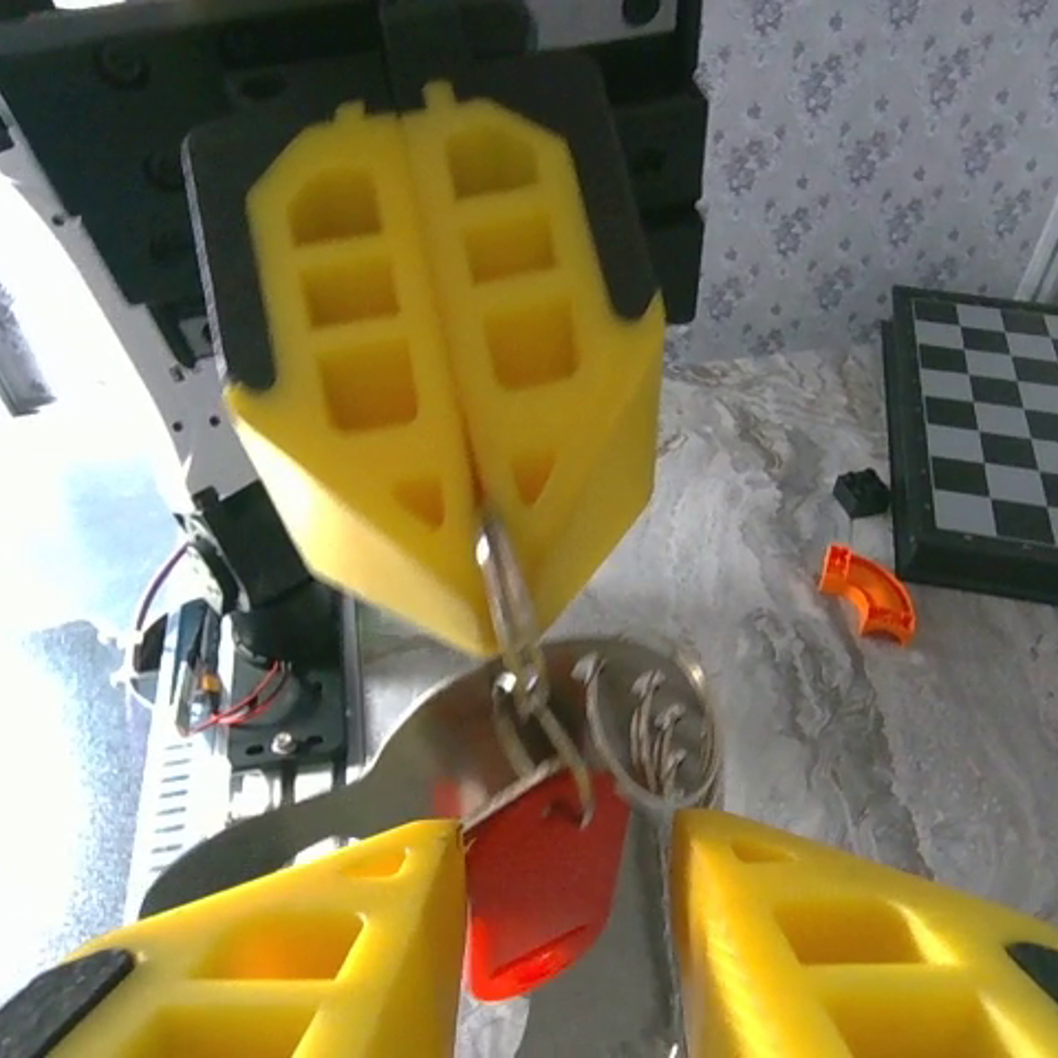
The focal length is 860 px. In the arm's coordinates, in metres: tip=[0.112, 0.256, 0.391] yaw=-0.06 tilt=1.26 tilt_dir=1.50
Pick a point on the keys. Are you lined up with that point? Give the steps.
Keys: pixel (556, 880)
Where the gripper would land if lowered straight down: (567, 906)
Gap right in the image: about -0.001 m
Gap up in the image: about 0.003 m
Image right, in the arm's axes = (cos(yaw), sin(yaw)) = (cos(-0.06), sin(-0.06)) = (0.998, -0.060)
Image up, in the arm's axes = (-sin(yaw), cos(yaw)) = (0.060, 0.998)
Move = gap right * image right + gap up * image up = -0.001 * (0.998, -0.060) + 0.003 * (0.060, 0.998) = (-0.001, 0.003) m
Target = tip + move = (0.112, 0.256) + (-0.001, 0.003) = (0.111, 0.259) m
Length of the move = sqrt((-0.001)^2 + 0.003^2) = 0.003 m
Lined up (within 0.02 m)? 0.003 < 0.02, so yes
